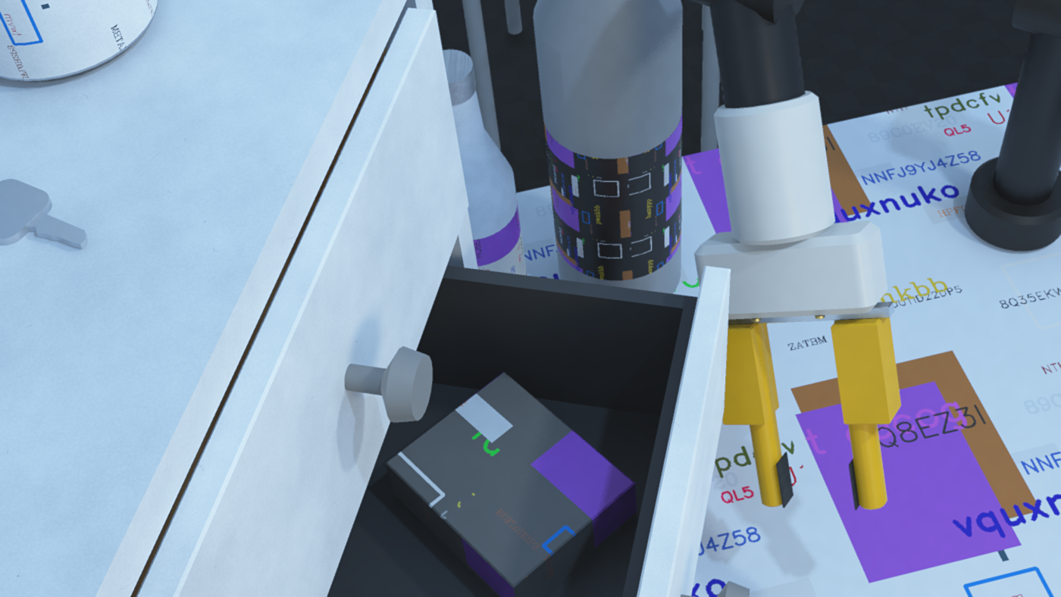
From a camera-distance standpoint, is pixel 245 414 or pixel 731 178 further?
pixel 731 178

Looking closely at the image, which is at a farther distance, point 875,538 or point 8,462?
point 875,538

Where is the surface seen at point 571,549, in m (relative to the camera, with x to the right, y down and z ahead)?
(0.019, 0.118, 0.625)

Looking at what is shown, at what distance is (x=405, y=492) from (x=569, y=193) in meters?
0.275

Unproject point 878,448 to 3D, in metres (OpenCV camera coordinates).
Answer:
(0.182, 0.078, 0.699)

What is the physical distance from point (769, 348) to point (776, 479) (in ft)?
0.236

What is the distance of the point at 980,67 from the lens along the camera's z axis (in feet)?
8.054

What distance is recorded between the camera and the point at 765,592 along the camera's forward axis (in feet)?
2.605

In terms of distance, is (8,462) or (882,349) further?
(882,349)

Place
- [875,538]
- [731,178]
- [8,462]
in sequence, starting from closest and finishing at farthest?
[8,462]
[731,178]
[875,538]

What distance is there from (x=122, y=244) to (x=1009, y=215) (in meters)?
0.675

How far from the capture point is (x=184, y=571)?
1.236 ft

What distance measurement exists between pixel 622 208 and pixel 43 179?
45.6 centimetres

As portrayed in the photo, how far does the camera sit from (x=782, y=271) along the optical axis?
676mm

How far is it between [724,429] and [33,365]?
0.546 metres

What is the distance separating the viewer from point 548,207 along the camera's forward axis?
101.2 centimetres

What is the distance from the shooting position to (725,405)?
0.719 meters

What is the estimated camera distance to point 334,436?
48.0 cm

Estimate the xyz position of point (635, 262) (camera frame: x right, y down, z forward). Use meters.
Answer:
(0.070, -0.024, 0.894)

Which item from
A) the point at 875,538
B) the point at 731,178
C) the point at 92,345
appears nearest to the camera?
the point at 92,345

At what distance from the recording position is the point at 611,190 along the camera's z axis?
0.840 m

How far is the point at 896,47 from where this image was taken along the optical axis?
2.510 m

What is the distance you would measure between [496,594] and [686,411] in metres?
0.145
